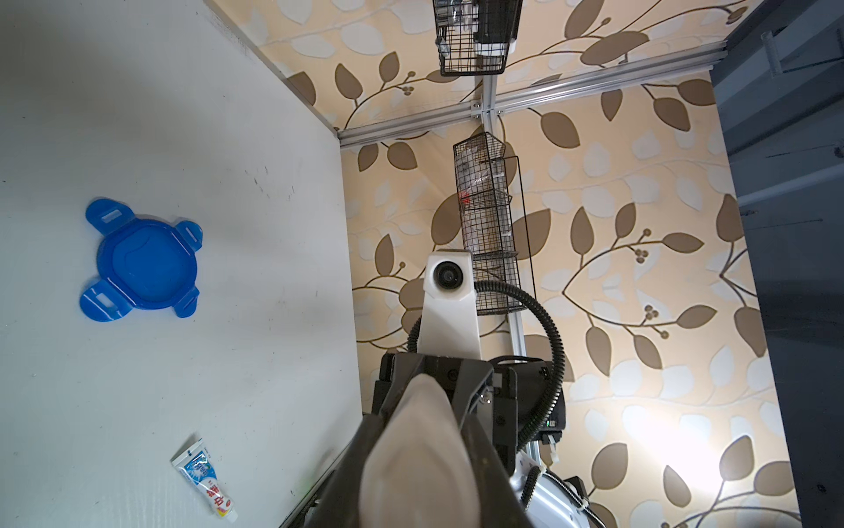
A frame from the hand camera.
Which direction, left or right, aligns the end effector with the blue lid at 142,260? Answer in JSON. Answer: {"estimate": "left"}
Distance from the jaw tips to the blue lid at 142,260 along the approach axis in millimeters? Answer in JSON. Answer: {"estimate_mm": 195}
